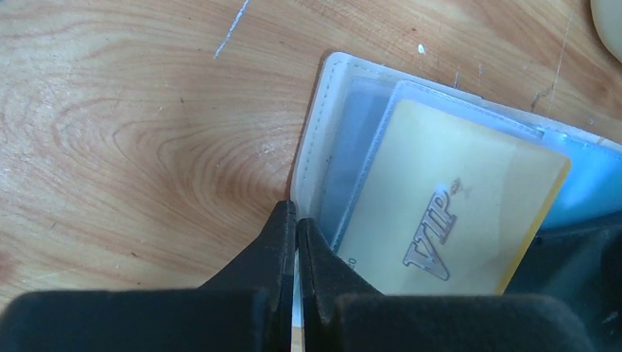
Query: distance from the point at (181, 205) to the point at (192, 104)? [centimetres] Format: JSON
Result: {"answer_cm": 3.4}
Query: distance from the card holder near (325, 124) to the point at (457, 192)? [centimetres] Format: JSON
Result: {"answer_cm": 5.2}
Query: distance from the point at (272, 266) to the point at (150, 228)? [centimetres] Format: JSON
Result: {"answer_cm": 6.0}
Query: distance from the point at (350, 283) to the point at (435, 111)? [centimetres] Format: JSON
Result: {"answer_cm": 8.0}
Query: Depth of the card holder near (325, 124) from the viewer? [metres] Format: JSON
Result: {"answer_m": 0.146}
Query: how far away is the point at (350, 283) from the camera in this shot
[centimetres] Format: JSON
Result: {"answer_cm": 8.7}
